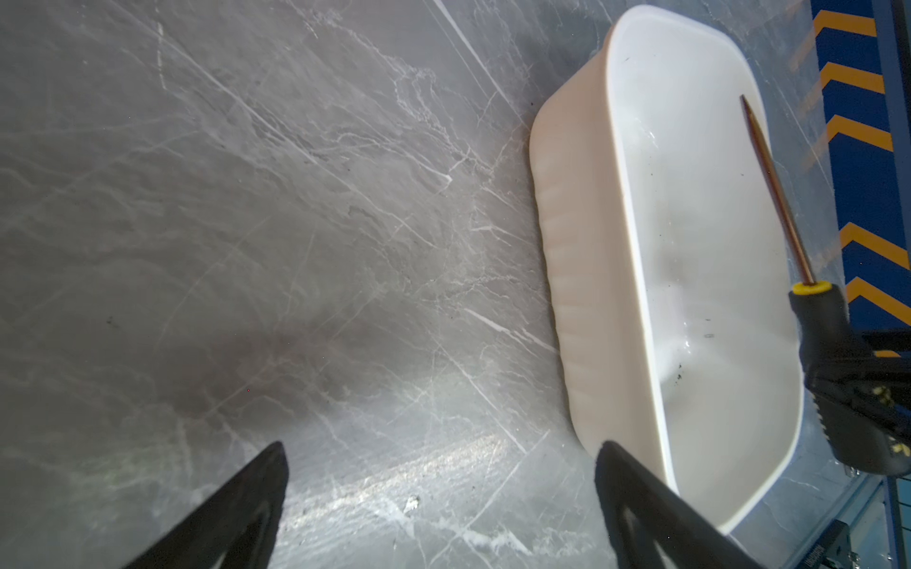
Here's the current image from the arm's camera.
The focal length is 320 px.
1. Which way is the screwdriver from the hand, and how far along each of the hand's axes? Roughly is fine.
right: 189 mm, up: 4 mm, forward: 77 mm
